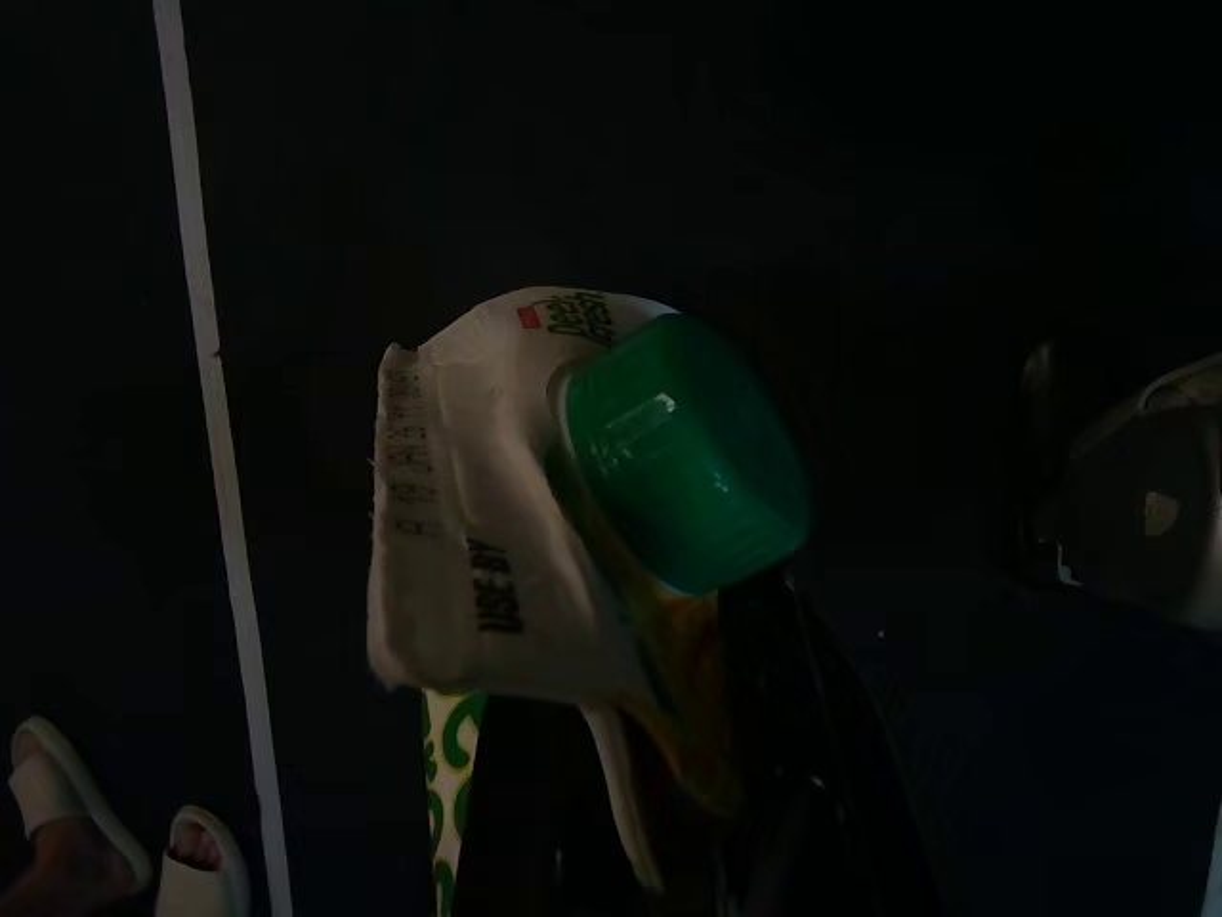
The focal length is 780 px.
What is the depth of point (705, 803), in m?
0.065
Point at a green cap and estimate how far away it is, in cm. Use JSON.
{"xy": [684, 453], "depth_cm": 6.5}
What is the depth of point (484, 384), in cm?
8.1
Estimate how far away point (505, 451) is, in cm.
7.2
